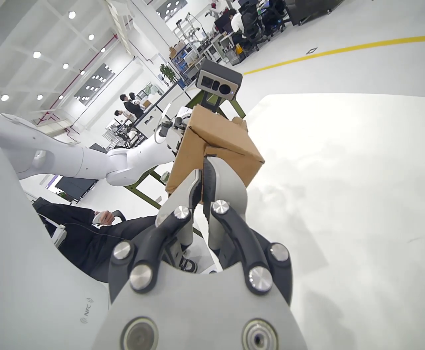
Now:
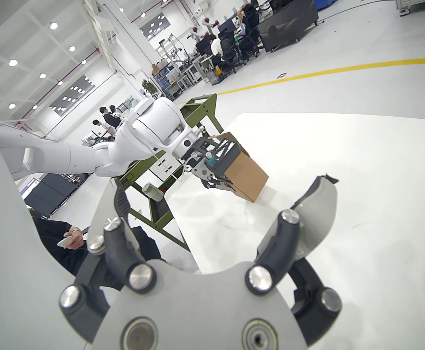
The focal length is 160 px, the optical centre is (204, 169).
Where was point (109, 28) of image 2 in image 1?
[125, 13]
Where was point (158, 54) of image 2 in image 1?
[175, 36]
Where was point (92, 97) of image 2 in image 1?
[113, 85]
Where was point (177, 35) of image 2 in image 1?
[195, 14]
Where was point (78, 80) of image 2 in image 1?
[99, 69]
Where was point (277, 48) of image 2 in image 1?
[305, 20]
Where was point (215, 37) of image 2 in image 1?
[236, 12]
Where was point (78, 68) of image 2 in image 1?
[98, 56]
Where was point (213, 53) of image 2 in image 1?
[234, 30]
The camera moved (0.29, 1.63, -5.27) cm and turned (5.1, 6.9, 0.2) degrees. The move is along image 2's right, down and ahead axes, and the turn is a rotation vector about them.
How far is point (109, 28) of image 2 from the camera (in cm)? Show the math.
In image 1: (125, 13)
Lens distortion: too large to triangulate
Depth ≈ 423.1 cm
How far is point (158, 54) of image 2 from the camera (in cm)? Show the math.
In image 1: (175, 36)
Lens distortion: too large to triangulate
Depth ≈ 506.3 cm
